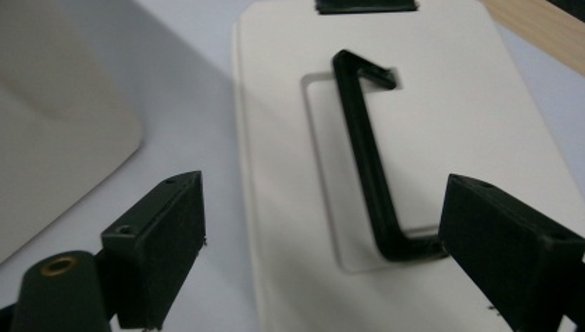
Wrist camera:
**Checking: how far is the surface at (447, 27) from my camera right now in cm? Round it. Leave out the unit.**
21

**Tell me which of the surface at (184, 247) and the surface at (424, 65) sits nearer to the lens.**
surface at (184, 247)

**please estimate depth for the surface at (423, 101)
(in cm) Round it. Leave out the unit.**
19

**Could you estimate how far the surface at (540, 175) is from the camera in cm? Round it. Leave out the unit.**
18

